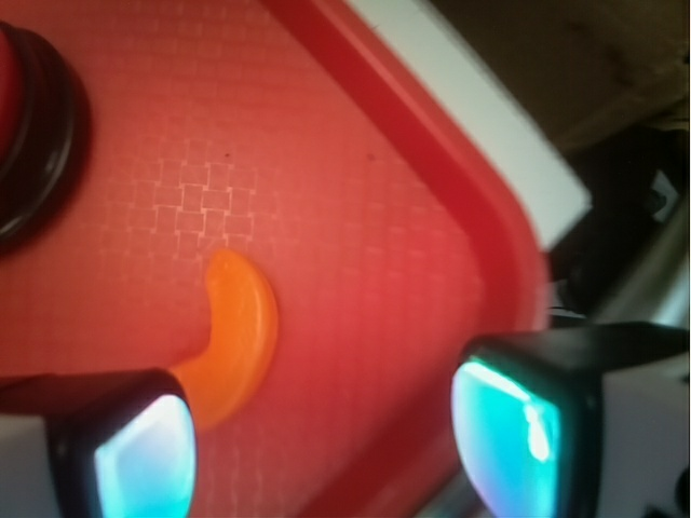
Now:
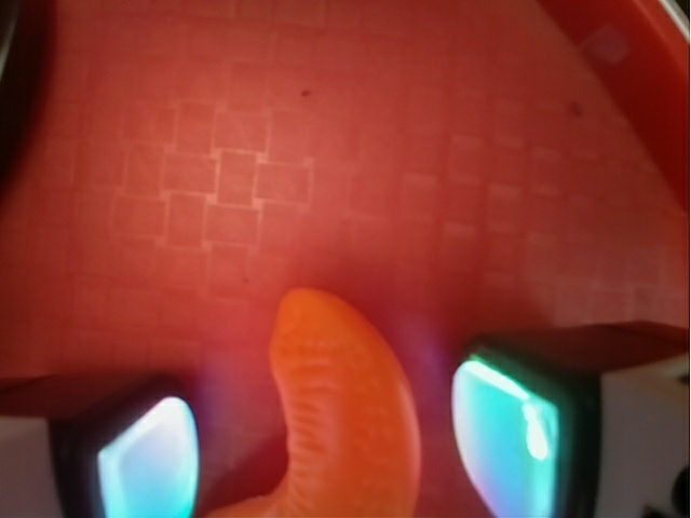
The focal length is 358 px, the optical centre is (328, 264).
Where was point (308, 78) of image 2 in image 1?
[229, 147]
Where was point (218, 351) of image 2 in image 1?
[185, 287]
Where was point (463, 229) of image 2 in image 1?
[312, 221]
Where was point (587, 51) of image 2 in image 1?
[383, 122]
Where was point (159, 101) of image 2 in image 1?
[152, 161]
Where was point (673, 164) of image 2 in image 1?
[437, 180]
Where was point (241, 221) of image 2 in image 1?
[195, 220]
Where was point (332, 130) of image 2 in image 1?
[241, 173]
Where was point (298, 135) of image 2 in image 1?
[224, 176]
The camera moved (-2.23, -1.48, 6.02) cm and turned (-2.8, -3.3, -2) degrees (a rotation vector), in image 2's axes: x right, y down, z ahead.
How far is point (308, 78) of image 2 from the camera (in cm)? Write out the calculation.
Same point in image 1: (229, 147)
Lens distortion: small
With the camera's turn undone = (229, 147) rotated by (2.8, 3.3, 2) degrees = (254, 126)
Shift in x = 254 - 308 = -54 px
Pixels from centre = 254 - 328 = -74 px
Depth = (focal length * move right - pixels from centre * move ahead) / shift = (358 * (-2.23) - (-74) * 6.02) / (-54) = (-798.34 - (-445.48)) / (-54) = -352.86 / (-54) = 6.5 cm
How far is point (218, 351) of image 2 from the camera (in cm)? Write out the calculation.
Same point in image 1: (185, 287)
Lens distortion: small
With the camera's turn undone = (185, 287) rotated by (2.8, 3.3, 2) degrees = (208, 265)
Shift in y = 265 - 351 = -86 px
Pixels from centre = 265 - 264 = 1 px
Depth = (focal length * move down - pixels from centre * move ahead) / shift = (358 * (-1.48) - 1 * 6.02) / (-86) = (-529.84 - 6.02) / (-86) = -535.86 / (-86) = 6.2 cm
